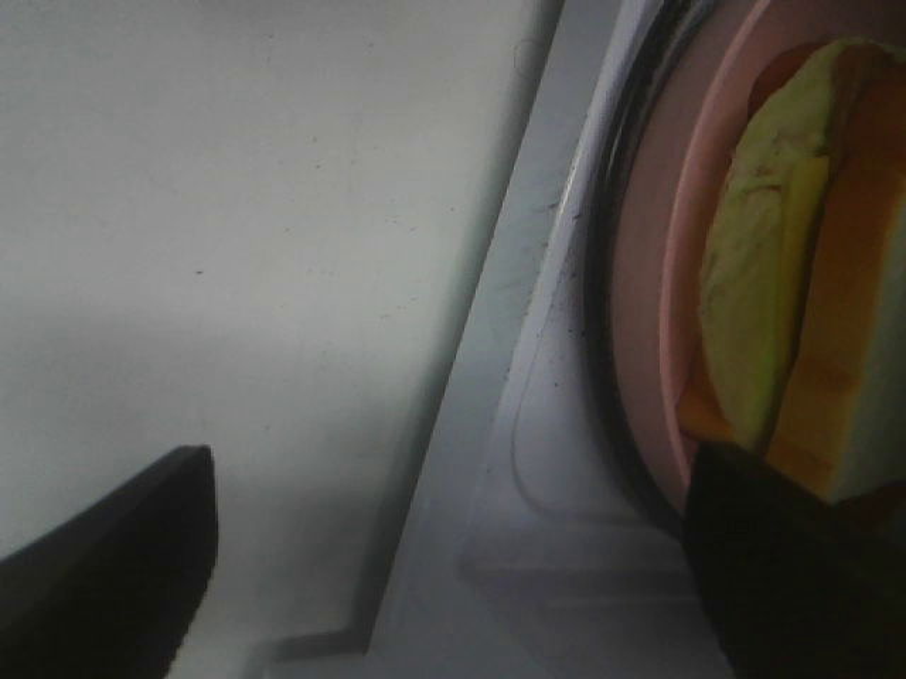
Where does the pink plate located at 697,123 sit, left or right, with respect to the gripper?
right

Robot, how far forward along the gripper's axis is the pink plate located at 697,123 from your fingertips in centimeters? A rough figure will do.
8 cm

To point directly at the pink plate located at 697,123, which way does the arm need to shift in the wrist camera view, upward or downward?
up

